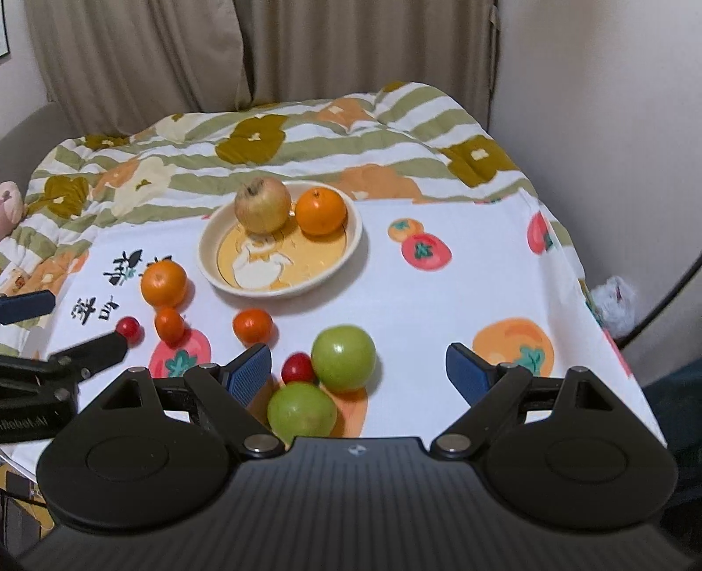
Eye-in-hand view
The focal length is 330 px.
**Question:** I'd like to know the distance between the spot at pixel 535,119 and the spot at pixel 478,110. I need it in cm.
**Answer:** Roughly 39.1cm.

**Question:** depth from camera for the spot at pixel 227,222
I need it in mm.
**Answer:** It's 413mm away.

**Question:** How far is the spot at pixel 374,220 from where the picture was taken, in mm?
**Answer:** That's 427mm.

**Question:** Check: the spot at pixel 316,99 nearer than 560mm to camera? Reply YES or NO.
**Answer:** NO

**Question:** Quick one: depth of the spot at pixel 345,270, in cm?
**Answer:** The spot at pixel 345,270 sits about 37.0cm away.

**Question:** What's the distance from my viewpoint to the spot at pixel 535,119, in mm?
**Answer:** 950mm, roughly.

